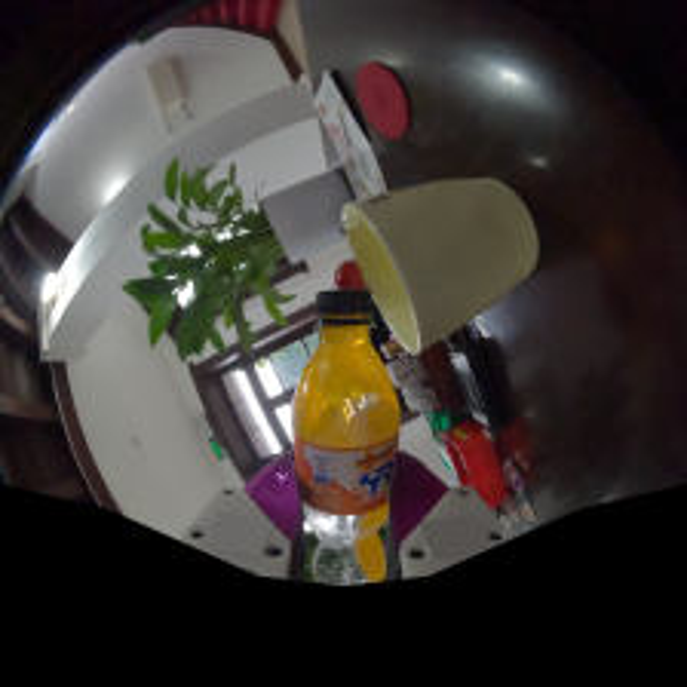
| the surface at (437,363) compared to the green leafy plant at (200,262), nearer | the surface at (437,363) |
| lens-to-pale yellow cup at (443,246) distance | 0.107 m |
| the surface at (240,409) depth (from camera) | 3.754 m |
